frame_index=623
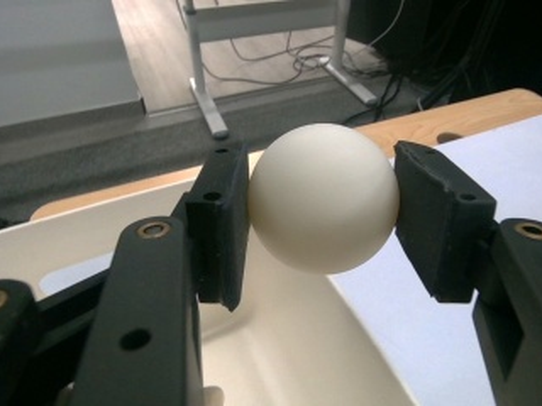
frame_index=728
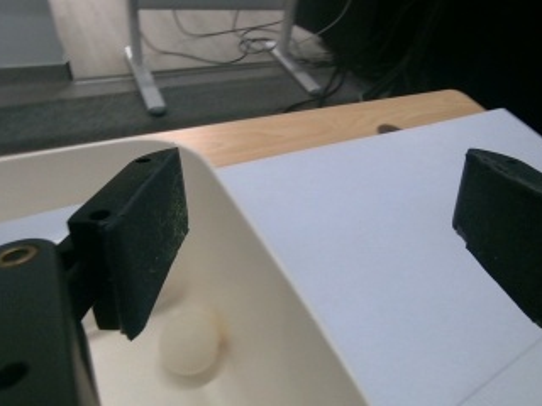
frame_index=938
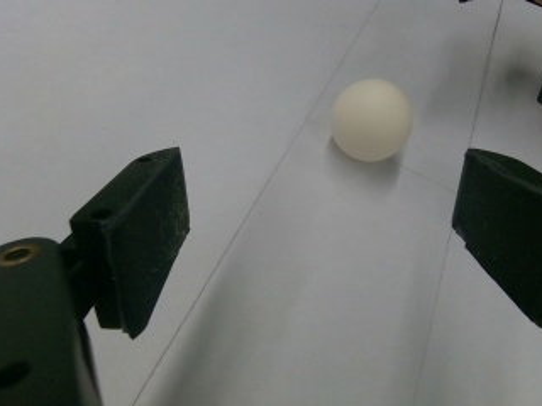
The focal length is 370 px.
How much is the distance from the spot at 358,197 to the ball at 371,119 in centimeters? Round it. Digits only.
4
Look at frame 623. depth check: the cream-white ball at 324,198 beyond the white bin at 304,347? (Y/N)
N.
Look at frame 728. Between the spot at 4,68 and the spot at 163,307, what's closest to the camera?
spot at 163,307
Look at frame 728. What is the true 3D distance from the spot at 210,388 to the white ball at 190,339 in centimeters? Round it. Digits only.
4
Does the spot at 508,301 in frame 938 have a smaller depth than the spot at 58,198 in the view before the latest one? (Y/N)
Y.
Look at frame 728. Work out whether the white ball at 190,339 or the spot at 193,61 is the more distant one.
spot at 193,61
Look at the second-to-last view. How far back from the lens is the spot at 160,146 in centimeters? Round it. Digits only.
20
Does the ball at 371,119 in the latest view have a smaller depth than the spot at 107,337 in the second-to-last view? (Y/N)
Y.
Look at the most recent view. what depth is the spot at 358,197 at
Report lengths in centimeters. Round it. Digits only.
18
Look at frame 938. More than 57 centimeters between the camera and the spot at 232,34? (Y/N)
N.
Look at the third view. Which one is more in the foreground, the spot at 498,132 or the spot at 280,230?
spot at 280,230
